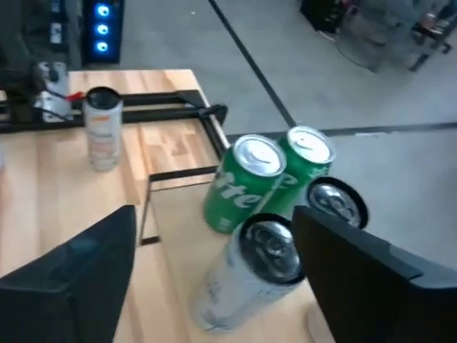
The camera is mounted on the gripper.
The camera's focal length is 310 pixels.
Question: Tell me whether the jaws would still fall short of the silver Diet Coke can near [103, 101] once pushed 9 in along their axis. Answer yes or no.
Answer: Yes.

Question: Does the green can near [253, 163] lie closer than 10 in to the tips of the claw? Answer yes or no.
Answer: Yes.

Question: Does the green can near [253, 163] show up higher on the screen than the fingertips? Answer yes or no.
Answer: Yes.

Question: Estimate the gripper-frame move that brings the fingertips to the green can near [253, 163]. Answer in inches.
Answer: right: 1.9 / down: 1.8 / forward: 7.5

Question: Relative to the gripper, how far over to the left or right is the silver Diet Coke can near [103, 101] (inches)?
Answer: left: 5.9

